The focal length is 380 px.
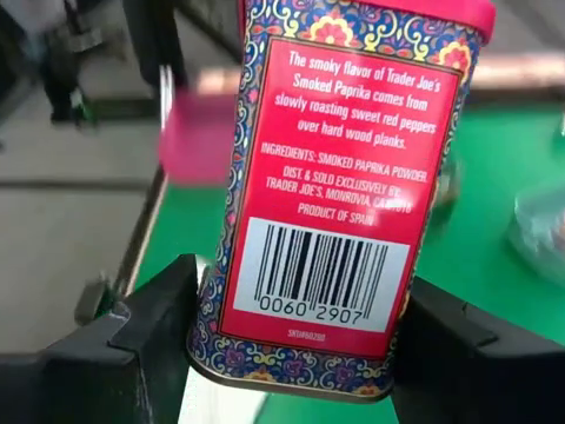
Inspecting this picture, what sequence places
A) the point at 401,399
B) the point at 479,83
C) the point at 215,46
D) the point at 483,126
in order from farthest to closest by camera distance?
the point at 479,83
the point at 483,126
the point at 215,46
the point at 401,399

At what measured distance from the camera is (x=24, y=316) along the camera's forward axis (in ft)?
4.364

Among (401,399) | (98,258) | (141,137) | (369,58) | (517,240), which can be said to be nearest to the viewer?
(369,58)

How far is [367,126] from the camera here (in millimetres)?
68

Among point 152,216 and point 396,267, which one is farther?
point 152,216

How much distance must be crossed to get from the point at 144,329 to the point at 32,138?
254.6cm

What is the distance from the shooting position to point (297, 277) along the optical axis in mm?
72

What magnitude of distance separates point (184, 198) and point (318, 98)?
54.9 cm

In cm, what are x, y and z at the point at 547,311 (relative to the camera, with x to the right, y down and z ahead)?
(29.6, 11.1, 45.2)

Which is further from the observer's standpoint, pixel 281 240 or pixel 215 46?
pixel 215 46

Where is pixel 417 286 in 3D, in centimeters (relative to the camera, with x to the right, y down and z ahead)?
(2.9, 1.6, 8.7)

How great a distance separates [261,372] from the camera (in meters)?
0.077

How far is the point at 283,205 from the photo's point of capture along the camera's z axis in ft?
0.229

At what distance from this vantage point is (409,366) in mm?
84

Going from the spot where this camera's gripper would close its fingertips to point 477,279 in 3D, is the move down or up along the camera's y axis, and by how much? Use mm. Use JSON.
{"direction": "down", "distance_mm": 64}

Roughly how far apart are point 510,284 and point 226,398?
1.162 feet

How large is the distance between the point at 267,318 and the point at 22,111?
113.70 inches

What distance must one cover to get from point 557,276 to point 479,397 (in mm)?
490

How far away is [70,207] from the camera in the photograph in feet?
5.606

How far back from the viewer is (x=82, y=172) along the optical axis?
1.882 metres

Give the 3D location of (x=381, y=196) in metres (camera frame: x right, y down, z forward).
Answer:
(0.018, -0.003, 0.070)

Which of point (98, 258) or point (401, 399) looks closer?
point (401, 399)

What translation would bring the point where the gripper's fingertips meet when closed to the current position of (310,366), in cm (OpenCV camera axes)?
(0.4, 1.3, -3.3)

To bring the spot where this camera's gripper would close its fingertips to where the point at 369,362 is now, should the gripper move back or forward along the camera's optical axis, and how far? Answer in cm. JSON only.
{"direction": "back", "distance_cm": 3.2}

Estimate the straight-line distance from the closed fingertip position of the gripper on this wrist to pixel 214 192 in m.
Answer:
0.502

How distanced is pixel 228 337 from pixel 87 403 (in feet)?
0.115

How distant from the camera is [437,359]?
0.074 metres
